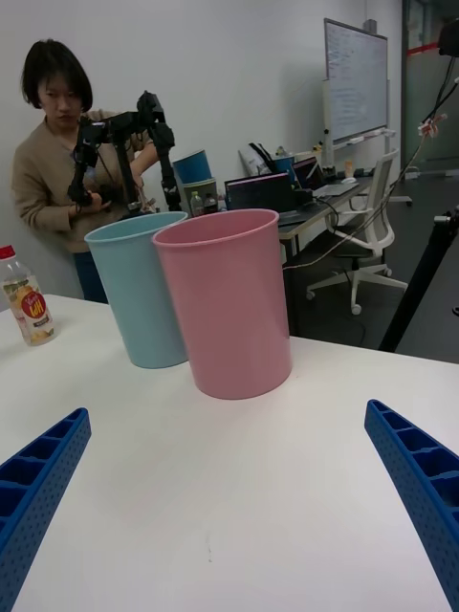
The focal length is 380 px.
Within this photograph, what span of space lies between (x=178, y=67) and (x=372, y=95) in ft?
8.73

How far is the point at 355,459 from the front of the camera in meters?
0.37

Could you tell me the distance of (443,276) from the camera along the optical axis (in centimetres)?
252.6

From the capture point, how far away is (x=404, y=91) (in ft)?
16.40

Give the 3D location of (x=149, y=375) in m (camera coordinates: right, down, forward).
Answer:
(-0.117, 0.103, 0.583)

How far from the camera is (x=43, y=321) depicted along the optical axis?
0.76 metres

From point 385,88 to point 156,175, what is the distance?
11.793 feet

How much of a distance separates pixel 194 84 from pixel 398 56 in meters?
3.98

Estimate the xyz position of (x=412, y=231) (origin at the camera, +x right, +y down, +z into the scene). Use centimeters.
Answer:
(171.5, -70.7, 342.7)

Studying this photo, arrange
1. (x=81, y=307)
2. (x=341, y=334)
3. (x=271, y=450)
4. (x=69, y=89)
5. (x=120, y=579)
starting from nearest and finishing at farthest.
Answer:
1. (x=120, y=579)
2. (x=271, y=450)
3. (x=81, y=307)
4. (x=69, y=89)
5. (x=341, y=334)

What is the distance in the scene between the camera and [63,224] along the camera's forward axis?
1.38 meters

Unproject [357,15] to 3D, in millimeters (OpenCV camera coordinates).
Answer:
(1409, -3143, 3978)

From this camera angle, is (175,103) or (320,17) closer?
(175,103)

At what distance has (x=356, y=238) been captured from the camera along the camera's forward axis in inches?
81.50

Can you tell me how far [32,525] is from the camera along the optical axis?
10.3cm

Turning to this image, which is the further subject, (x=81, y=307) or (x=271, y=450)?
(x=81, y=307)

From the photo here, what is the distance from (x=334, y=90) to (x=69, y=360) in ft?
11.65

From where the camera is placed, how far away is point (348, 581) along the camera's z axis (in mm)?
273

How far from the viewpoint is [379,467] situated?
14.12 inches

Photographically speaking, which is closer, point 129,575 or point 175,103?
point 129,575

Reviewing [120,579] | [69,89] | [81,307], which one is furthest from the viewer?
[69,89]

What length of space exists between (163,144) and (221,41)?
179.3 centimetres

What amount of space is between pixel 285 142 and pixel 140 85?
145.9 cm
